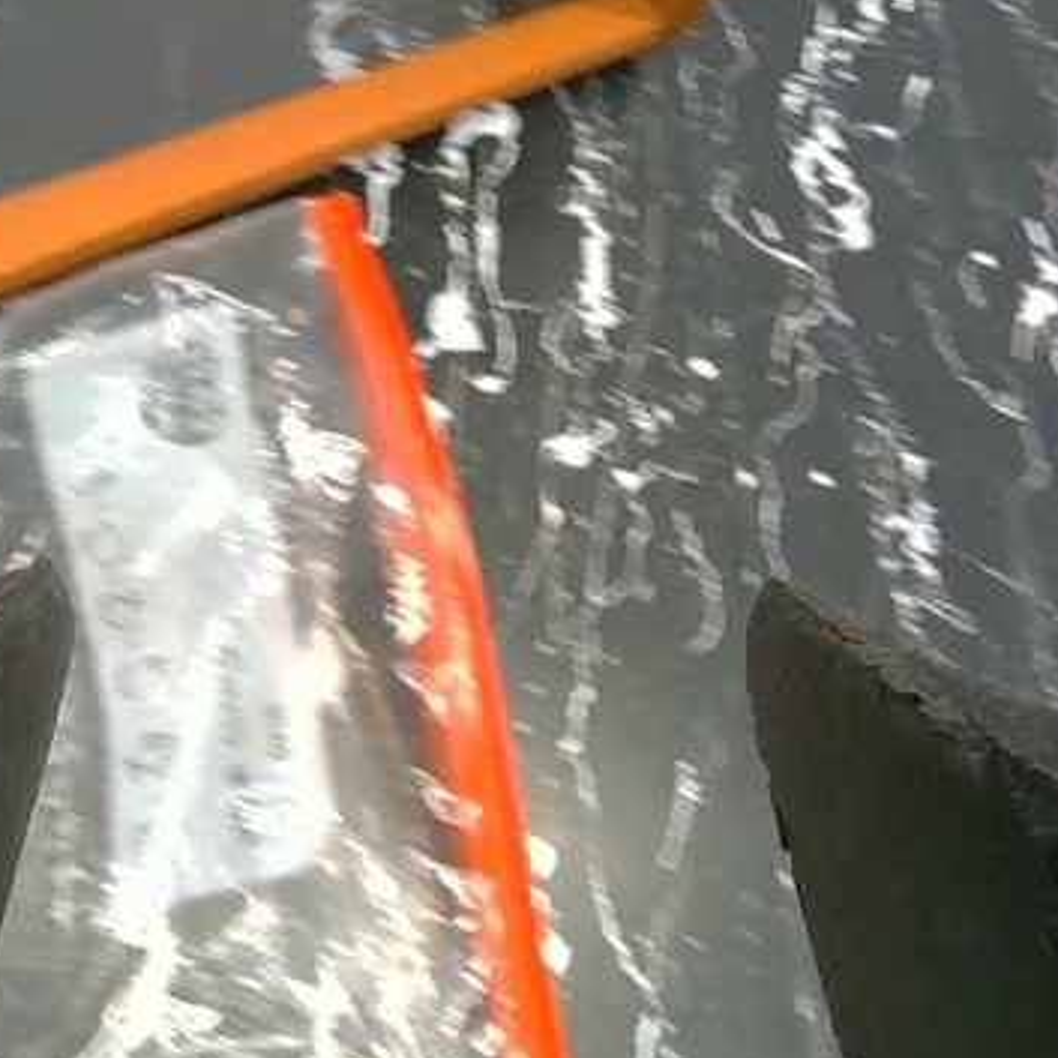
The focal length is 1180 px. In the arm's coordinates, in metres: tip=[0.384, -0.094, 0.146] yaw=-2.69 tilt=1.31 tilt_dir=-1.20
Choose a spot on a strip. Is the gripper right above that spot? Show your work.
Strip: pixel (451, 693)
Where the gripper would land: (216, 777)
Offset right in the image ≈ 0.045 m
Offset up in the image ≈ 0.016 m
Image right, in the arm's axes = (cos(yaw), sin(yaw)) = (cos(-2.69), sin(-2.69)) = (-0.900, -0.436)
Image up, in the arm's axes = (-sin(yaw), cos(yaw)) = (0.436, -0.900)
Move = offset right × image right + offset up × image up = 0.045 × (-0.900, -0.436) + 0.016 × (0.436, -0.900) = (-0.034, -0.034) m
New position = tip + move = (0.384, -0.094) + (-0.034, -0.034) = (0.350, -0.128) m
Length of the move = √((-0.034)² + (-0.034)²) = 0.048 m
Lined up (within 0.02 m)? 0.048 ≥ 0.02, so no
